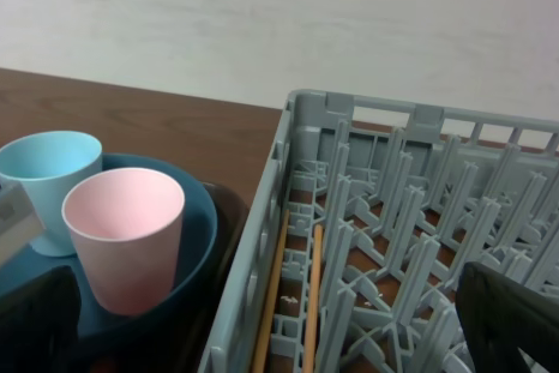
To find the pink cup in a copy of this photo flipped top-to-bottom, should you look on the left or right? Left.
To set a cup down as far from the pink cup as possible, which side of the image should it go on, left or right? Right.
